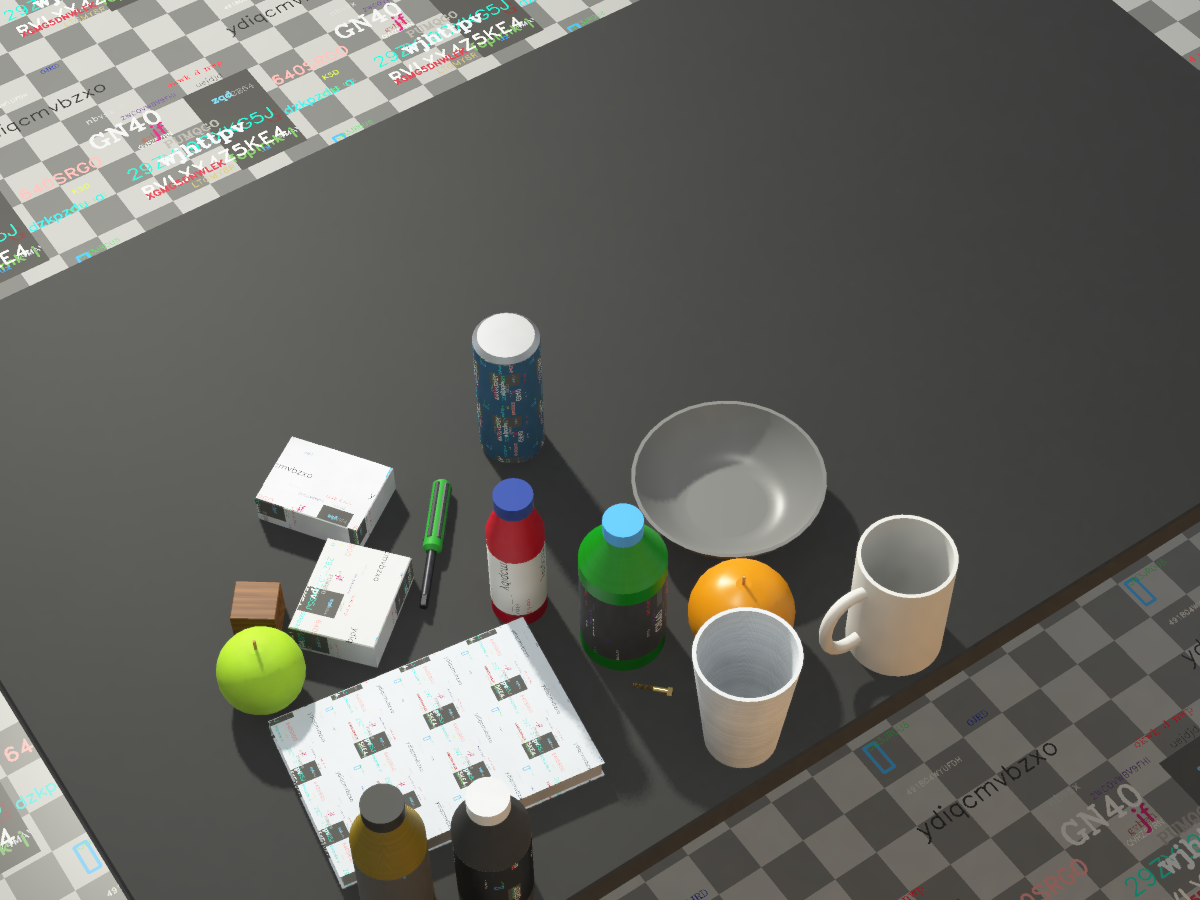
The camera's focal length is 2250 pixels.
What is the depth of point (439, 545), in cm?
177.2
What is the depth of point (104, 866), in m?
2.316
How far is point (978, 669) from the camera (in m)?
2.454
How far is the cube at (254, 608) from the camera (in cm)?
169.8
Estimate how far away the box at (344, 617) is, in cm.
179.6
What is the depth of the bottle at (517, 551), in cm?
170.7
